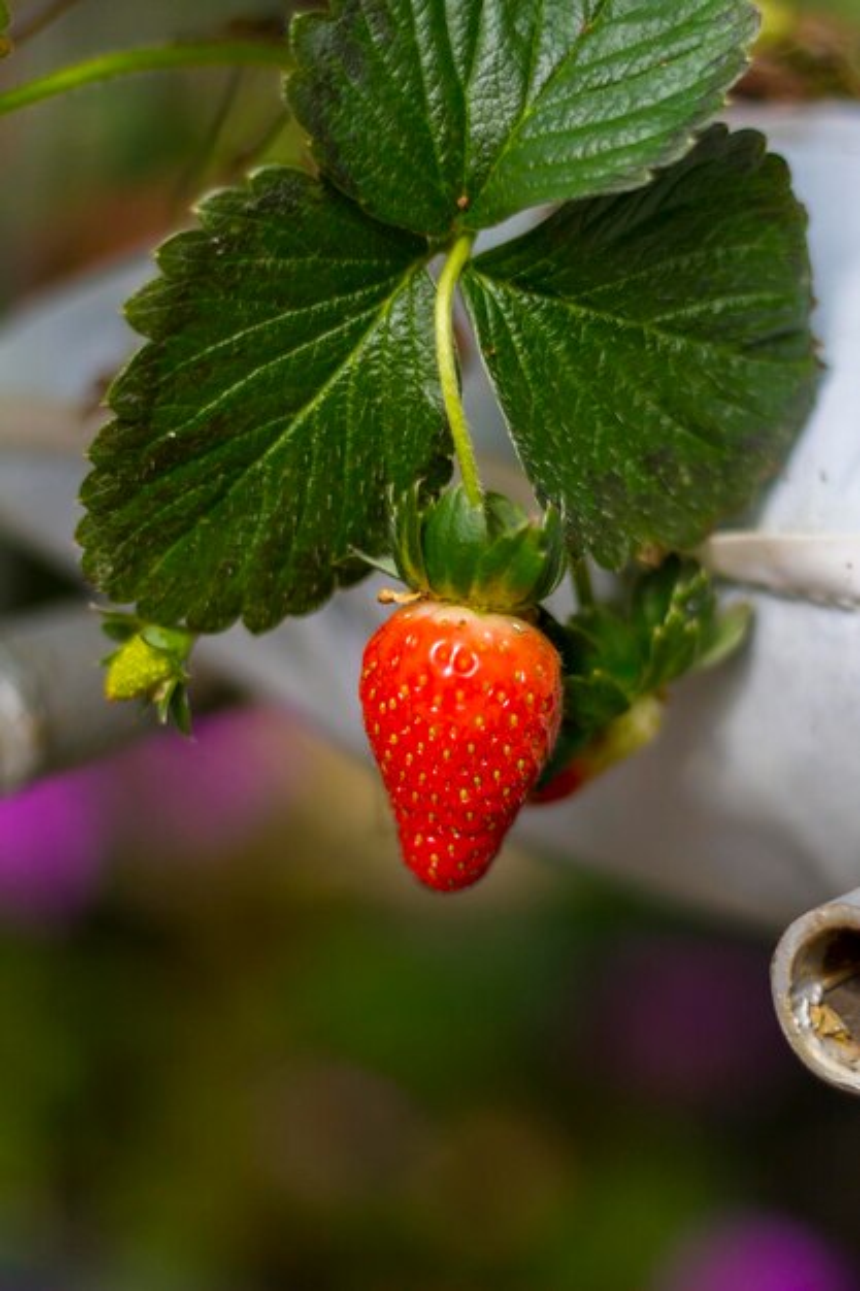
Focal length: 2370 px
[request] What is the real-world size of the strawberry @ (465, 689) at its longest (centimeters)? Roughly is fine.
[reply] 5 cm
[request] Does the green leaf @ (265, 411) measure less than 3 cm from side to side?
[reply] no
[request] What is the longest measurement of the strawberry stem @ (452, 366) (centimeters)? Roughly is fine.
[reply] 3 cm
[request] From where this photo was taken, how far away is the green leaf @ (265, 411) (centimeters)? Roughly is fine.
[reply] 31 cm
